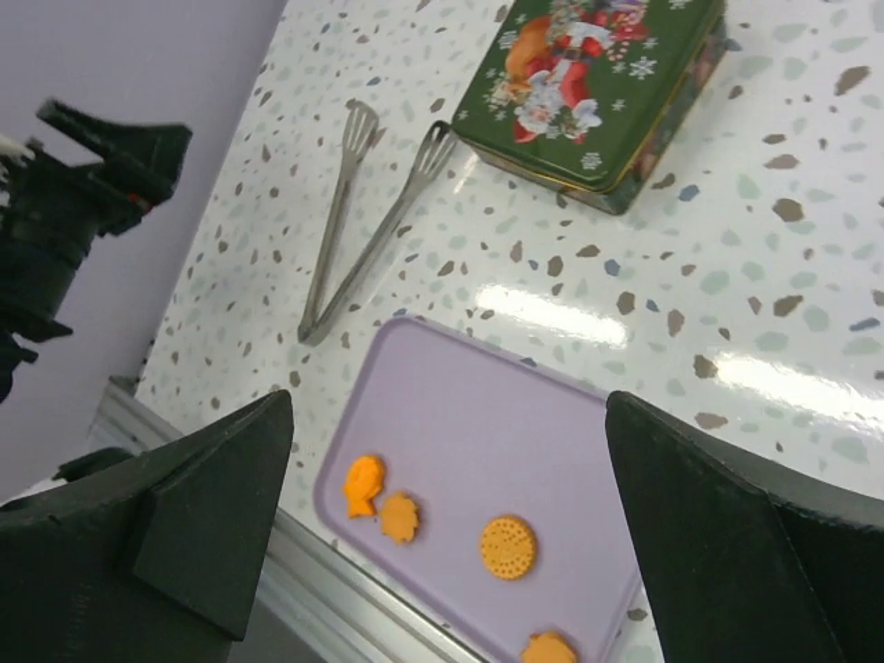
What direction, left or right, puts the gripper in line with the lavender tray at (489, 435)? Right.
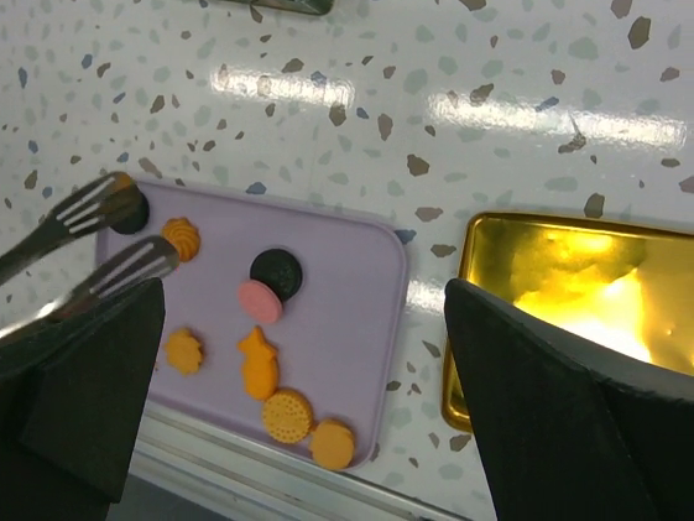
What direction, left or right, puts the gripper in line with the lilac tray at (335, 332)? Right.
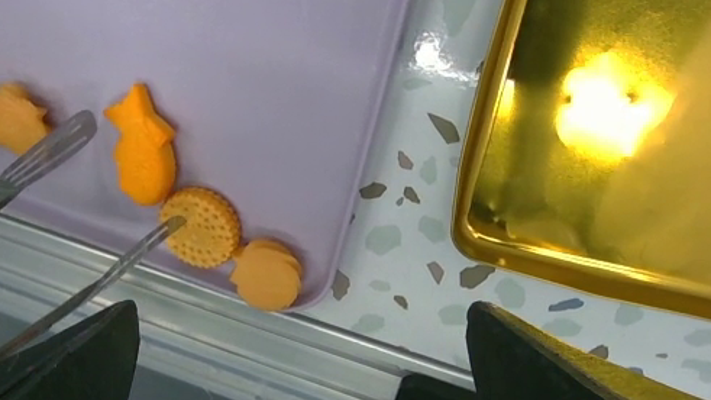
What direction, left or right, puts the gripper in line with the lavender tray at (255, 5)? Left.
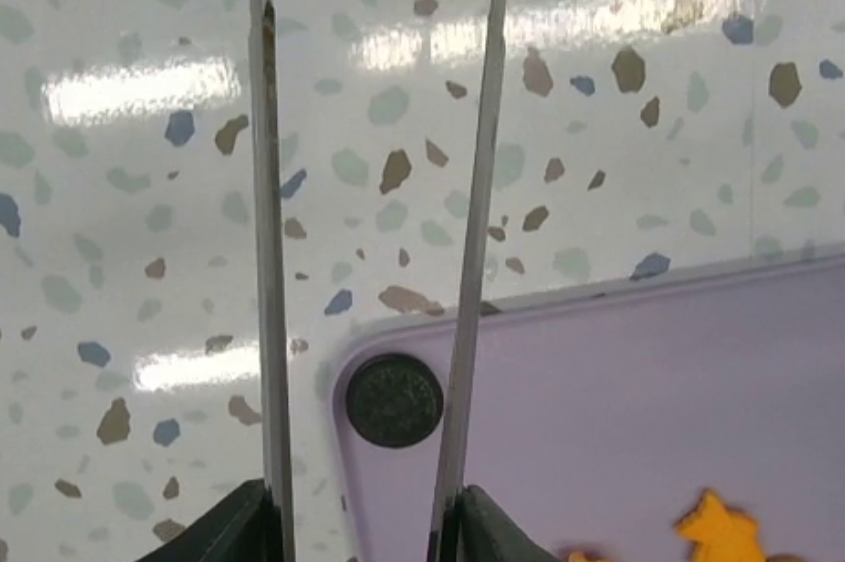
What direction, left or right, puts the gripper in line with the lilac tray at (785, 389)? Right.
